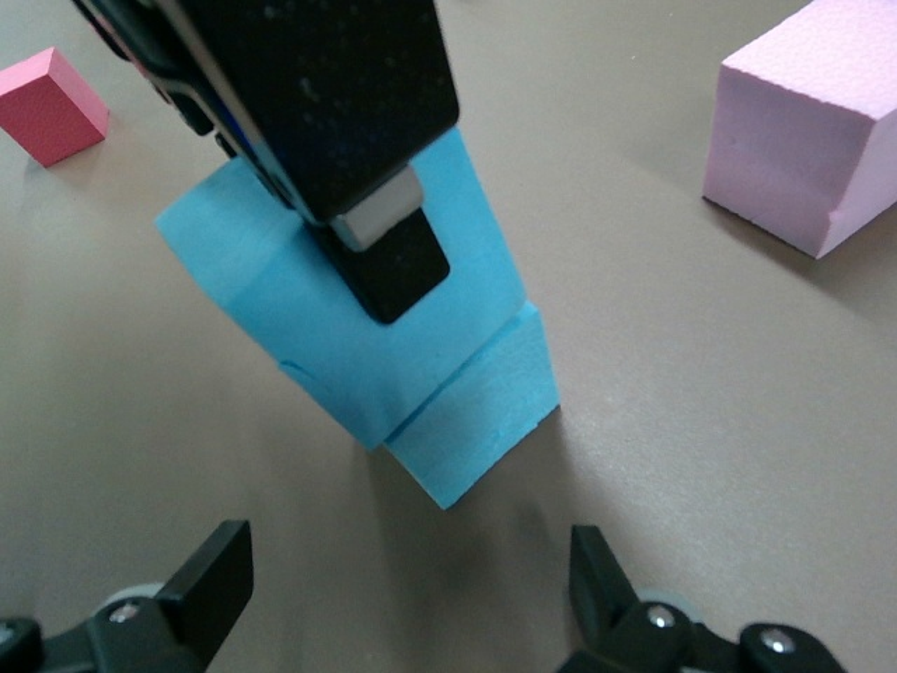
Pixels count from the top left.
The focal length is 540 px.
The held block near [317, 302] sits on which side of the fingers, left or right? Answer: Should be left.
